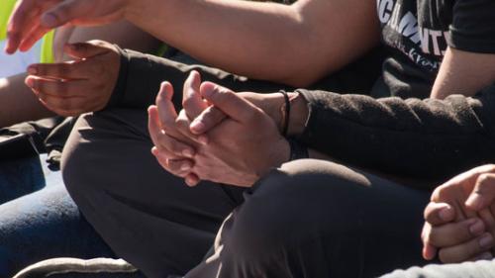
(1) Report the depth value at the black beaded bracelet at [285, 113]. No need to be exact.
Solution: Around 207 cm.
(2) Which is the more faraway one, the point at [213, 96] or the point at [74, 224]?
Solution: The point at [74, 224].
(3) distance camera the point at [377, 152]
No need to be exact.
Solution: Around 206 cm.
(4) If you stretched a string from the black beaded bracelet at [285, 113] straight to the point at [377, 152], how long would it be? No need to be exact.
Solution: Around 13 cm.
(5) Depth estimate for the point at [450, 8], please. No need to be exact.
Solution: Around 216 cm.
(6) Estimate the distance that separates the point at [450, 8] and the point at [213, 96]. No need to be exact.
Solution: Around 39 cm.
